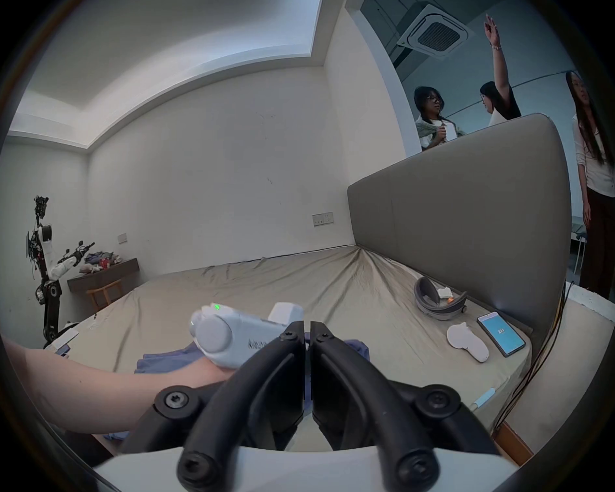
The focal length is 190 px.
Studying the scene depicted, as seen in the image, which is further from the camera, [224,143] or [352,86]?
[224,143]

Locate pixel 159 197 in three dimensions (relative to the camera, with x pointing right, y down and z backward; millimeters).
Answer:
(-1412, -462, -1364)

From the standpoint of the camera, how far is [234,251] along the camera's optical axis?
4.996ft

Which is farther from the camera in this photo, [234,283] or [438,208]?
[234,283]

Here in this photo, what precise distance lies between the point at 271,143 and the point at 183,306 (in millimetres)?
1368

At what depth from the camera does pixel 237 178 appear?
1.425m

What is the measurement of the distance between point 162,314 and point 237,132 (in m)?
1.495

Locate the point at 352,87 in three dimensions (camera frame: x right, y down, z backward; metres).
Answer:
(0.315, -1.101, -0.953)

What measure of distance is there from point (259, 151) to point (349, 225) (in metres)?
1.008

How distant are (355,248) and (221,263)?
115.1 cm

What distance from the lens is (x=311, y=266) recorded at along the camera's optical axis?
1112 mm

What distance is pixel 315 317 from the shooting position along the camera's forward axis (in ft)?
1.862

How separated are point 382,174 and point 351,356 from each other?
3.123 ft

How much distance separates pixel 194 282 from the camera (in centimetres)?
113.0

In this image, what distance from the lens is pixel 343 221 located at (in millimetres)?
1559

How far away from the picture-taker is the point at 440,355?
29.0cm

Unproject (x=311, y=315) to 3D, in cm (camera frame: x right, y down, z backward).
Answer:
(1.3, 23.1, -58.4)

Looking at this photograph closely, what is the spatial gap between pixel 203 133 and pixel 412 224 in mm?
1794

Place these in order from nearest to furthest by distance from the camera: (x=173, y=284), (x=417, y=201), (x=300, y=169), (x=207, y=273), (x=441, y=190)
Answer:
(x=441, y=190) → (x=417, y=201) → (x=173, y=284) → (x=207, y=273) → (x=300, y=169)

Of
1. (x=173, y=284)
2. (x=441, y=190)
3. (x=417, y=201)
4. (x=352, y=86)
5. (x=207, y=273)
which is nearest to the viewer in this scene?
(x=441, y=190)

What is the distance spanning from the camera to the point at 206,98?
49.05 inches

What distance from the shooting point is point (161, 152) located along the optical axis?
128.9 cm

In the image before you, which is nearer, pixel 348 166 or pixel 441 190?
pixel 441 190
